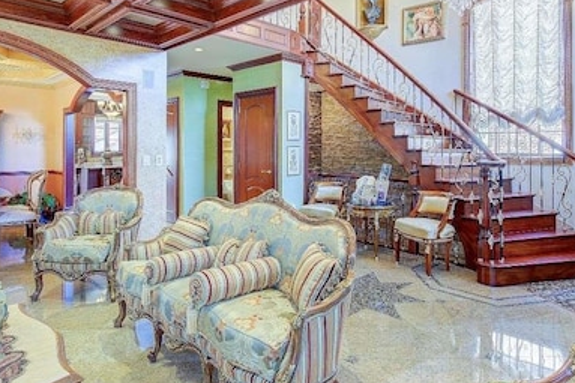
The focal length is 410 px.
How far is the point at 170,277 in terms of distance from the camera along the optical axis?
289cm

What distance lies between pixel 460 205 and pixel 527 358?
90.2 inches

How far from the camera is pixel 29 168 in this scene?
29.1ft

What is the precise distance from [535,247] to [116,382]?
4.38 meters

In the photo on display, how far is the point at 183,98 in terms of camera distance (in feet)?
24.4

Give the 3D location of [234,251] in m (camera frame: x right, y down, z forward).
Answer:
(-0.35, 0.40, 2.92)

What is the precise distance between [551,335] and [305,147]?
13.7 feet

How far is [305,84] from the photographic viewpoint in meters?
6.30

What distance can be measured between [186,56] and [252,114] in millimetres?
1360

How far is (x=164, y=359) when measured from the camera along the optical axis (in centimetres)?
298

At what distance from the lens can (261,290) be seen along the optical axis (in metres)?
2.65

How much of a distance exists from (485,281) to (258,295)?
2.92 metres

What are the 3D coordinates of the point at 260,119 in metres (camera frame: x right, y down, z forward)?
(-0.42, -1.18, 6.49)

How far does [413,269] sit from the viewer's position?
197 inches

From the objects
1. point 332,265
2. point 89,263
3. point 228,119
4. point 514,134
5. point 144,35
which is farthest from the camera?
point 228,119

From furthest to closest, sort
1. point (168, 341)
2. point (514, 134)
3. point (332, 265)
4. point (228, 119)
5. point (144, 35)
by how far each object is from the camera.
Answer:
point (228, 119)
point (514, 134)
point (144, 35)
point (168, 341)
point (332, 265)

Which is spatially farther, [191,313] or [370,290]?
[370,290]

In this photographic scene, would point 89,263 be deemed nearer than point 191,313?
No

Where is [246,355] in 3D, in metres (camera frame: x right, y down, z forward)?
(-0.19, 0.79, 2.14)

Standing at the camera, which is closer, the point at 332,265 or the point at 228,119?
the point at 332,265

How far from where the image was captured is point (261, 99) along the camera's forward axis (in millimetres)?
6391

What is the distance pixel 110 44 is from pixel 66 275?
2616 mm

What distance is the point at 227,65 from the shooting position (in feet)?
22.0
